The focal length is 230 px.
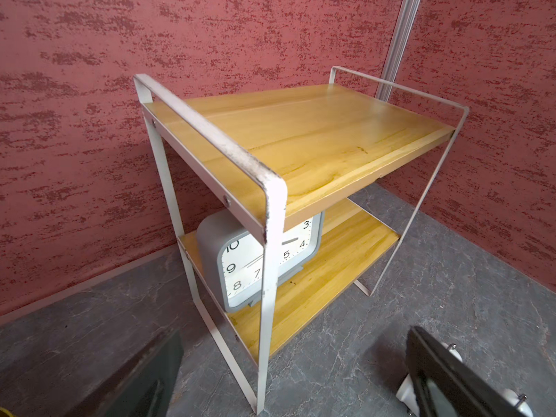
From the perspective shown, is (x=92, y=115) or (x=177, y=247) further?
(x=177, y=247)

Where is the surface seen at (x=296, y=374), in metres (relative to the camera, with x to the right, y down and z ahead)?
(0.031, 0.243, 0.368)

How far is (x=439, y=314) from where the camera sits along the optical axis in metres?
0.458

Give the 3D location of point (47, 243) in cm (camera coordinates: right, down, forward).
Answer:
(-38.1, 5.4, 41.3)

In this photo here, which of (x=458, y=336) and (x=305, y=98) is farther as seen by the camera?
(x=458, y=336)

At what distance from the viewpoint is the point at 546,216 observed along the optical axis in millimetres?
539

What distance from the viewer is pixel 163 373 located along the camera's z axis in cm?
8.7

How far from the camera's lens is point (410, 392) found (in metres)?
0.304

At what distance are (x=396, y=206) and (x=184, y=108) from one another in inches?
28.00

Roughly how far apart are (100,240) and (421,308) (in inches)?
25.35

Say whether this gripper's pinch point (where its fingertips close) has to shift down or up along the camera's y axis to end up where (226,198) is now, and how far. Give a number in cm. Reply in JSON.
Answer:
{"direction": "up", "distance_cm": 5.6}

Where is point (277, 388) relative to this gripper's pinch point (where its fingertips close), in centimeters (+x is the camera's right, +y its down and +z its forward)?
(-0.6, 20.3, 25.8)

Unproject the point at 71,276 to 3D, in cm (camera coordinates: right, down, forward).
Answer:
(-38.9, 11.9, 46.7)

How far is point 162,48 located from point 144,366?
41.5 centimetres

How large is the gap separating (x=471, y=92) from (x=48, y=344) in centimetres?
100.9

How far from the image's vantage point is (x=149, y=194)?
1.547ft

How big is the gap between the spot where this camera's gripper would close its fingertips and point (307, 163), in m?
0.117

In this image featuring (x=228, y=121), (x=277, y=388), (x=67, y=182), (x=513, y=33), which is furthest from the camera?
(x=513, y=33)

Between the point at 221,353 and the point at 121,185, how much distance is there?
0.321 m

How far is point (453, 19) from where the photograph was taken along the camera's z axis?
0.570m

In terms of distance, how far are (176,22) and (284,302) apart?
1.325 ft

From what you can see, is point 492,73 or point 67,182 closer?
point 67,182

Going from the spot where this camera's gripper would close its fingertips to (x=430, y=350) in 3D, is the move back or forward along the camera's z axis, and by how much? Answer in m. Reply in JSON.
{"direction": "back", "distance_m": 0.020}

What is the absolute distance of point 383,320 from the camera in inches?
17.42

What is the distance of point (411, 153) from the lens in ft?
0.691

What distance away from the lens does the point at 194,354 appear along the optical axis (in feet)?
1.251

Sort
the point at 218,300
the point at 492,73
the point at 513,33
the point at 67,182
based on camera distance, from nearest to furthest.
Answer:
the point at 218,300 → the point at 67,182 → the point at 513,33 → the point at 492,73
